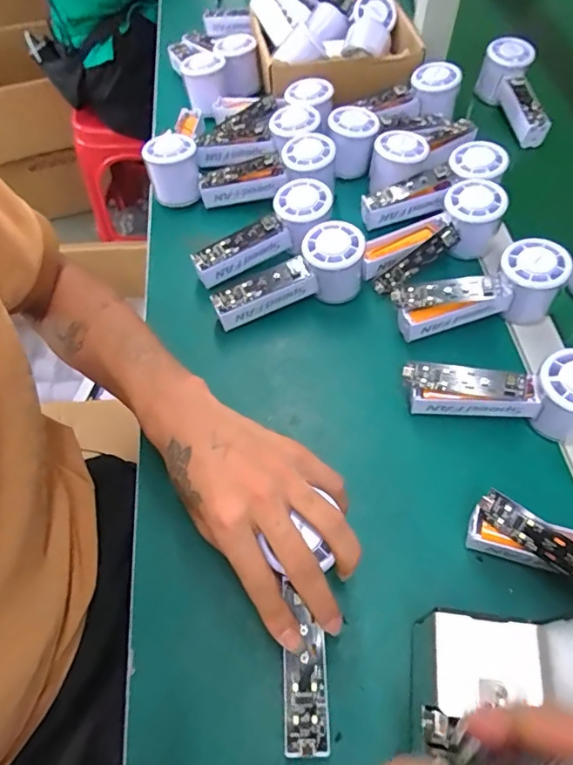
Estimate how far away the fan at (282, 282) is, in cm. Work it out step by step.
Edges: (210, 296), (363, 259)
Real size: about 14.9 cm
Size in the image = sqrt((363 - 210)^2 + (296 - 259)^2) = 157 px
Focal length: about 500 px
Distance = focal length * real size / size in the image = 500 * 14.9 / 157 = 47.5 cm
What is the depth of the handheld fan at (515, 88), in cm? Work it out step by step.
Edges: (500, 36), (525, 149)
Real size: about 14.4 cm
Size in the image = sqrt((525 - 500)^2 + (149 - 36)^2) = 116 px
Distance = focal length * real size / size in the image = 500 * 14.4 / 116 = 62.1 cm
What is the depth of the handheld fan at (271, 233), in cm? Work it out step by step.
Edges: (203, 285), (330, 189)
Real size: about 16.0 cm
Size in the image = sqrt((330 - 203)^2 + (285 - 189)^2) = 159 px
Distance = focal length * real size / size in the image = 500 * 16.0 / 159 = 50.3 cm
